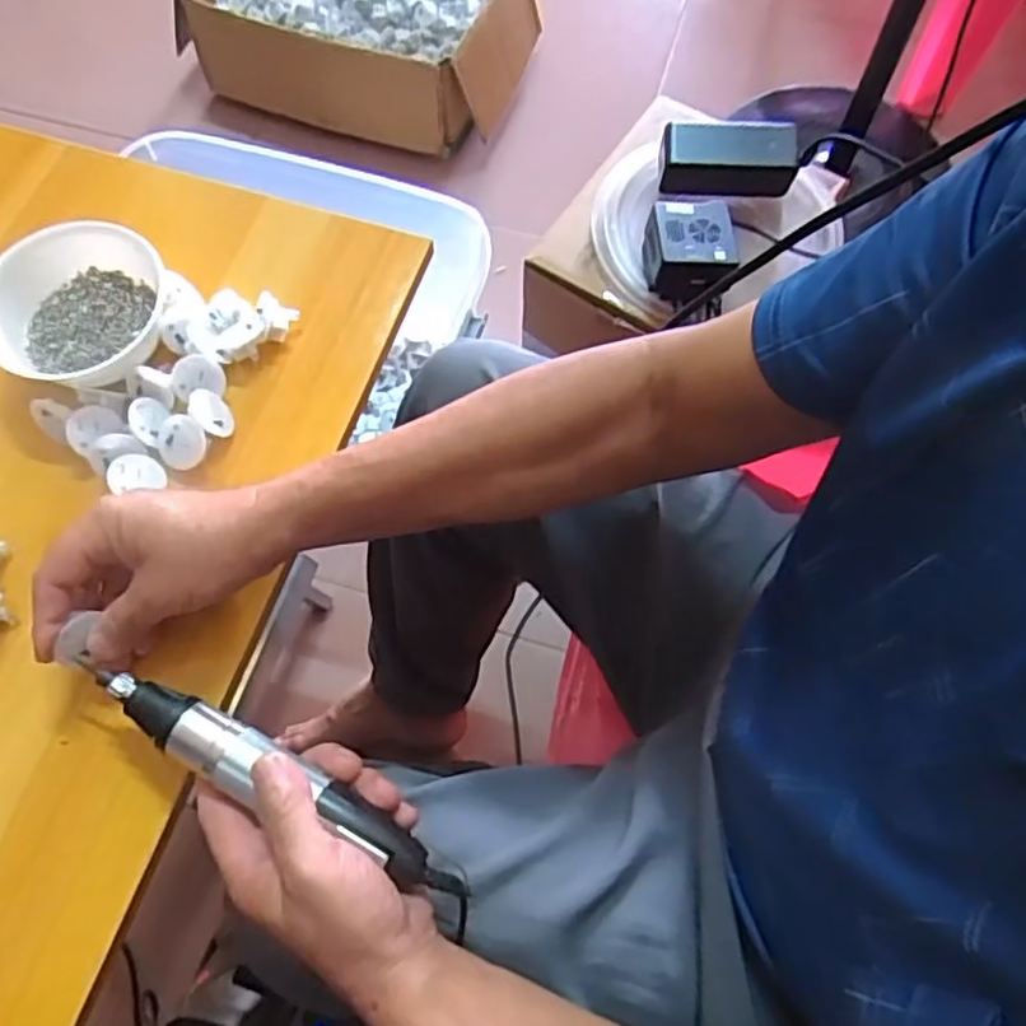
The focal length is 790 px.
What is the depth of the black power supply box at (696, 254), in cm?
75.3
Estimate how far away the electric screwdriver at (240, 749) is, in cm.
40.3
